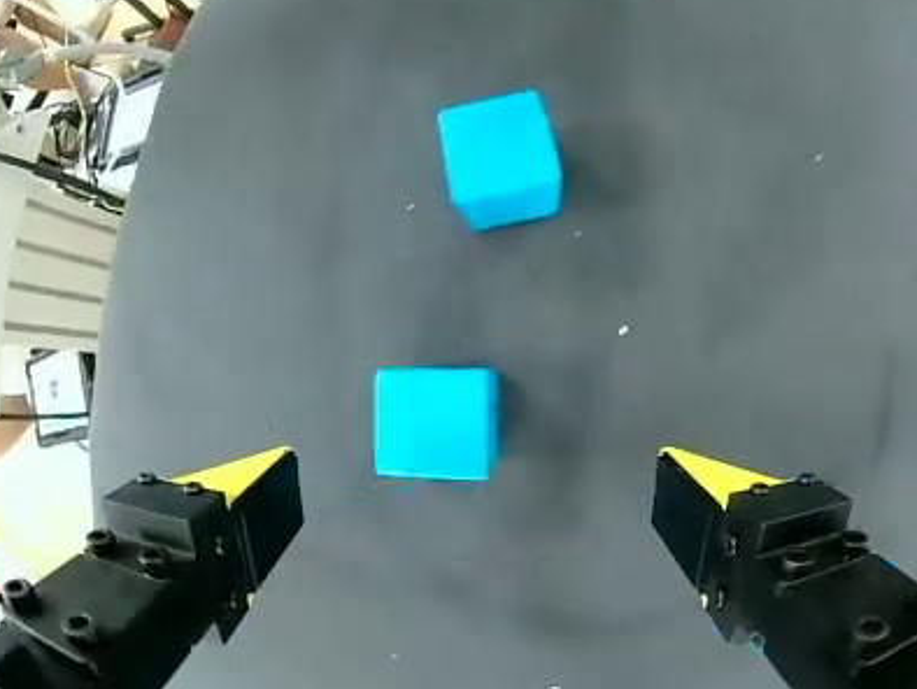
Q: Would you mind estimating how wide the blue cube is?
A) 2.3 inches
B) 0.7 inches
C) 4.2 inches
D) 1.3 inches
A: D) 1.3 inches
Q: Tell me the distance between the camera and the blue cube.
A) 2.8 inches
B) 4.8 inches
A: B) 4.8 inches
